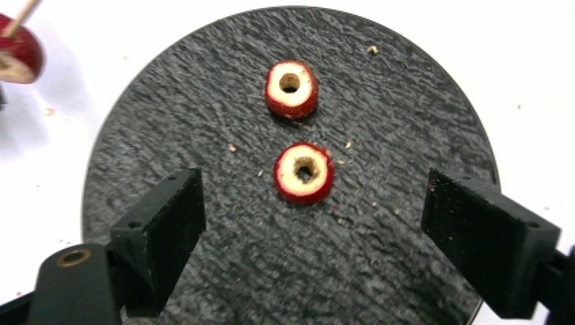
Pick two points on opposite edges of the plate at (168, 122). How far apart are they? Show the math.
Actual span ≈ 20.8 cm
Edges: (90, 165), (495, 165)
Apparent span = 495 − 90 = 405 px
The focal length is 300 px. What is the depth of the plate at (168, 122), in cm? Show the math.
Distance = focal length × actual span / apparent span = 300 × 20.8 / 405 = 15.4 cm
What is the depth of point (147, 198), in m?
0.079
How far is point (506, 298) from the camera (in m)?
0.068
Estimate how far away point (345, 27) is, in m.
0.169
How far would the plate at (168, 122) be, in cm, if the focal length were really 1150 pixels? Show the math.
Distance = focal length × actual span / apparent span = 1150 × 20.8 / 405 = 59.1 cm
